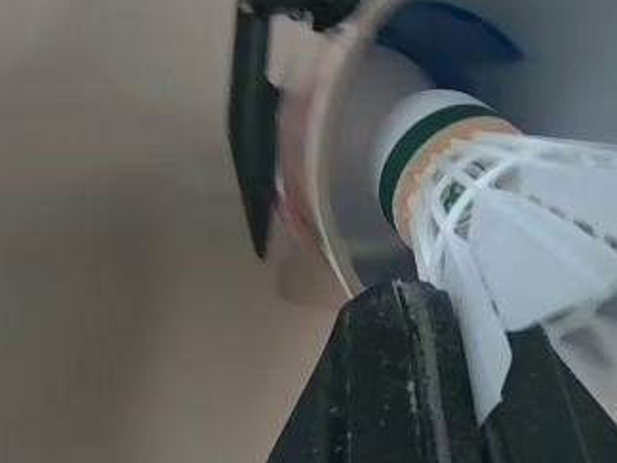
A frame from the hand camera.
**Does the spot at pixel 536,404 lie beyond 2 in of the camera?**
Yes

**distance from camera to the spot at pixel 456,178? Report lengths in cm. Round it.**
11 cm

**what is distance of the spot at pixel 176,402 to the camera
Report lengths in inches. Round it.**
8 in

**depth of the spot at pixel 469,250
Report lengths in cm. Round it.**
9 cm

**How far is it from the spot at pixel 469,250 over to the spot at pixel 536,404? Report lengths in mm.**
30 mm

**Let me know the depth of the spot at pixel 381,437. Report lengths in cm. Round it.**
6 cm

